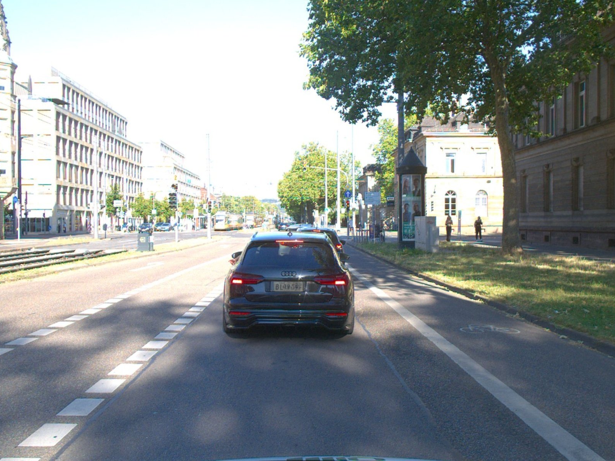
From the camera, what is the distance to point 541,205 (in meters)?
34.9

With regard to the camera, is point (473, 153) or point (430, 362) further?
point (473, 153)

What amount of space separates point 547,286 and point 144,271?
1214 centimetres

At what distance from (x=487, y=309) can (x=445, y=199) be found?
62921 mm

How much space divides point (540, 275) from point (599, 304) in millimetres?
5591

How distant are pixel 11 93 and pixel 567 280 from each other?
5471cm

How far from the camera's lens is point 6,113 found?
5576cm

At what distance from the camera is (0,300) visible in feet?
39.5

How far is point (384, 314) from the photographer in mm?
11101

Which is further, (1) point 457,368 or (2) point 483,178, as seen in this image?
(2) point 483,178

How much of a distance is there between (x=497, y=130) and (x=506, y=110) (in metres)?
5.99

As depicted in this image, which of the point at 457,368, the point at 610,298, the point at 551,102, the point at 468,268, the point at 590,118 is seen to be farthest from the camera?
the point at 551,102

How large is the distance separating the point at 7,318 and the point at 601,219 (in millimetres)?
25744

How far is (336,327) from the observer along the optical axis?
319 inches

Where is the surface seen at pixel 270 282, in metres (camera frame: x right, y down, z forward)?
(-0.46, 0.63, 7.83)

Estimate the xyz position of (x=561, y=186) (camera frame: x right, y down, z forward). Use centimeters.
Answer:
(1316, -215, 3227)

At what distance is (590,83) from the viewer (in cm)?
2919

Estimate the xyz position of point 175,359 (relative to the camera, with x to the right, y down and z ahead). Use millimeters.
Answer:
(-1544, 1430, 7245)

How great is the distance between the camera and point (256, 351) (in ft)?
25.4

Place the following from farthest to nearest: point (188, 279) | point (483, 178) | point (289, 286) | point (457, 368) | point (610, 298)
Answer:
point (483, 178)
point (188, 279)
point (610, 298)
point (289, 286)
point (457, 368)

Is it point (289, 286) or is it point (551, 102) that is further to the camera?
point (551, 102)

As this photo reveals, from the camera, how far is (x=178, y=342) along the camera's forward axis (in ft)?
27.0

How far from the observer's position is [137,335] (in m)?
8.70
